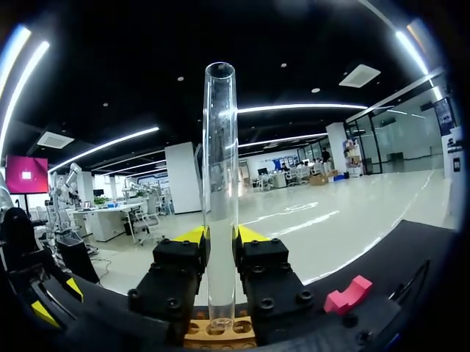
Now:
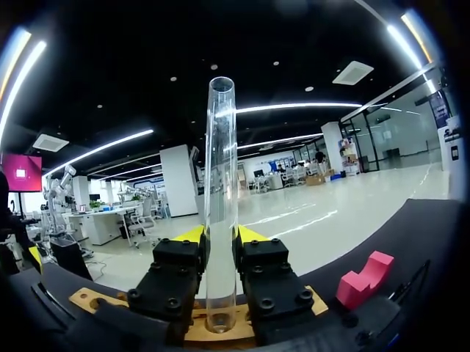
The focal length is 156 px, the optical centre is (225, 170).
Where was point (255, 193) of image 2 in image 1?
[259, 191]
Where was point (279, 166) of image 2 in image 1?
[283, 165]
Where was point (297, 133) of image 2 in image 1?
[302, 133]
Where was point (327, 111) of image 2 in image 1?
[332, 112]
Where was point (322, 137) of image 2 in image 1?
[327, 137]
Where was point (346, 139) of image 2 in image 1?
[351, 140]
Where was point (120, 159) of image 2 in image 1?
[124, 155]
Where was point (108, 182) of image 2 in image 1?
[112, 177]
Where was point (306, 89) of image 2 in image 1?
[312, 91]
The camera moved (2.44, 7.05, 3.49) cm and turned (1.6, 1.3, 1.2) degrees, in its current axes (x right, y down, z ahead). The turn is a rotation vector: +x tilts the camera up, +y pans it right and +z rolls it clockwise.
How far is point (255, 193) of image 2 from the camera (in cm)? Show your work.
In image 1: (259, 191)
Lens distortion: small
Without the rotation = (259, 191) rotated by (-1.6, -1.3, -1.2) degrees = (256, 195)
Disparity in y = 195 − 193 = 2 px, too small to triangulate
Depth by eye ≈ 596.7 cm
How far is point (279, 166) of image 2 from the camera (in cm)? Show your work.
In image 1: (283, 165)
Lens distortion: small
Without the rotation = (283, 165) rotated by (-1.6, -1.3, -1.2) degrees = (279, 168)
Disparity in y = 168 − 166 = 2 px, too small to triangulate
Depth by eye ≈ 593.2 cm
